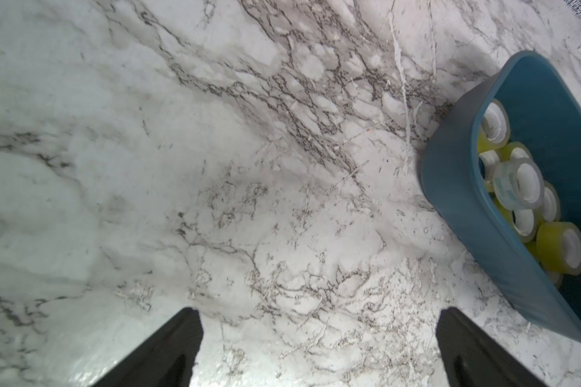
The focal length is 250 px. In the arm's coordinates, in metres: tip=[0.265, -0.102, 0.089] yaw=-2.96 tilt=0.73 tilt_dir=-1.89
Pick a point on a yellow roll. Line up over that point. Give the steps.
Yellow roll: pixel (561, 242)
Going straight down, the gripper lands at: (266, 275)
Gap right in the image ≈ 0.278 m
Gap up in the image ≈ 0.013 m
Image right, in the arm's axes = (cos(yaw), sin(yaw)) = (cos(-2.96), sin(-2.96)) = (-0.984, -0.181)
Image up, in the arm's axes = (-sin(yaw), cos(yaw)) = (0.181, -0.984)
Move = gap right · image right + gap up · image up = 0.278 · (-0.984, -0.181) + 0.013 · (0.181, -0.984) = (-0.271, -0.063) m
Goal = tip + move = (0.265, -0.102) + (-0.271, -0.063) = (-0.006, -0.165) m
Length of the move = √((-0.271)² + (-0.063)²) = 0.278 m
Lined up to begin with (within 0.02 m)? 0.278 ≥ 0.02, so no
